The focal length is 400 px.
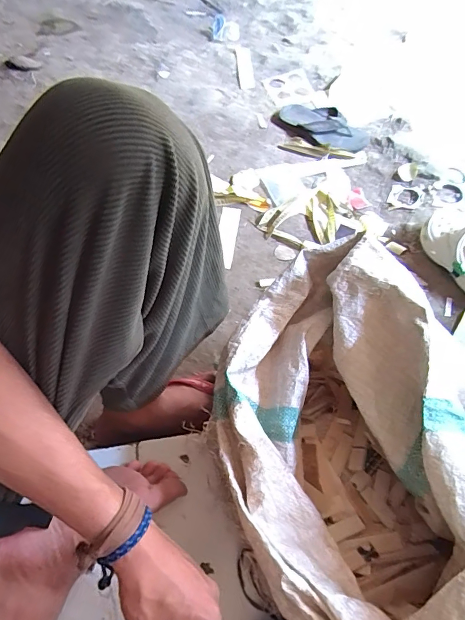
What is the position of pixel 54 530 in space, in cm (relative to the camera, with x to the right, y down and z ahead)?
(-18.8, 23.2, 42.4)

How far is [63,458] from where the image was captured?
1.034 ft

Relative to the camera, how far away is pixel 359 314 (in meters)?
0.46

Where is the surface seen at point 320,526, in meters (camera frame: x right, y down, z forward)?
(0.092, 0.226, 0.420)

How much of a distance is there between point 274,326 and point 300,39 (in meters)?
1.16

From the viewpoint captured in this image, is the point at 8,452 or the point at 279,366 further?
the point at 279,366

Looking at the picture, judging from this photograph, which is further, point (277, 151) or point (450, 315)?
point (277, 151)

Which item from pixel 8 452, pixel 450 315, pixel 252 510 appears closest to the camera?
pixel 8 452

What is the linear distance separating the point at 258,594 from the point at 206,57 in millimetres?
1394

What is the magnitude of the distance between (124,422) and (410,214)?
0.79m

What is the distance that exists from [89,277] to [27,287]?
0.167 ft

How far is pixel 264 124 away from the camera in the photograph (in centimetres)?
113.3

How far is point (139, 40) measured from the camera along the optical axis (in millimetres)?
1285

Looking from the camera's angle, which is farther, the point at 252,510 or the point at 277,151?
the point at 277,151

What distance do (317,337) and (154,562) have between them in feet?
0.93

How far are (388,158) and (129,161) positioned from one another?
3.171 ft

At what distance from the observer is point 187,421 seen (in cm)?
57.7

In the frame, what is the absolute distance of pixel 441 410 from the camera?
393mm

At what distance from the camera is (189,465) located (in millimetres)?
523

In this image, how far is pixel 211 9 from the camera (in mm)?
1390

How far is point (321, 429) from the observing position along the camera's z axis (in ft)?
1.83

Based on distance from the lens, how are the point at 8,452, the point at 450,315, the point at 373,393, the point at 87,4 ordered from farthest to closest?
1. the point at 87,4
2. the point at 450,315
3. the point at 373,393
4. the point at 8,452

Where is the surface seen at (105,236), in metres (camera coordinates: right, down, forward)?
(-0.086, -0.049, 0.272)
